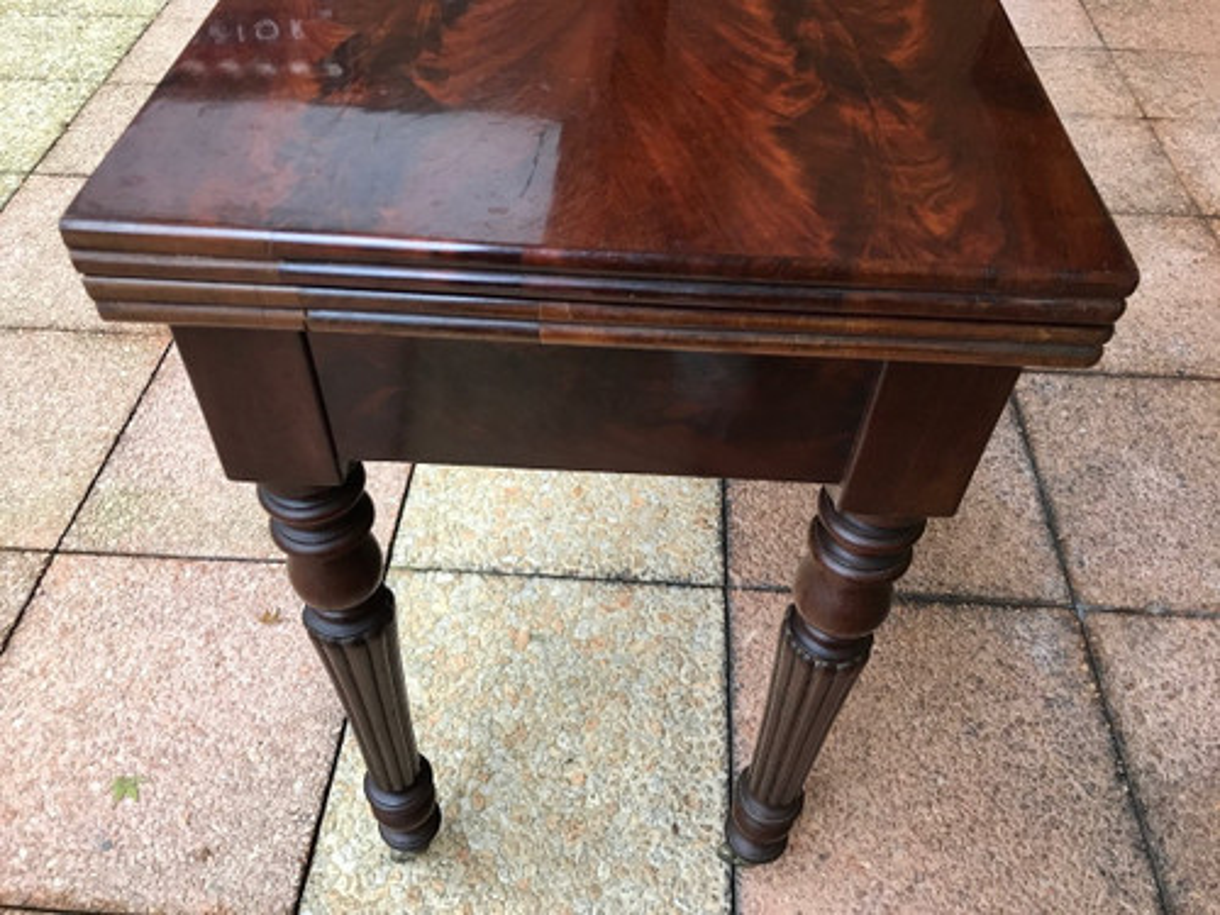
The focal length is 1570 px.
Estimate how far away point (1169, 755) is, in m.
2.071
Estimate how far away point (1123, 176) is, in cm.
316.5
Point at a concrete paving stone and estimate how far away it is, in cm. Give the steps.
Position in the image: (191, 489)
Opposite edges: (98, 481), (401, 503)
Apparent size = √((401 - 98)² + (503 - 481)²) = 304 px
True size ≈ 46.0 cm
Distance from the camera = focal length × true size / apparent size = 1570 × 46.0 / 304 = 237.6 cm
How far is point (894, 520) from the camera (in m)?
1.443
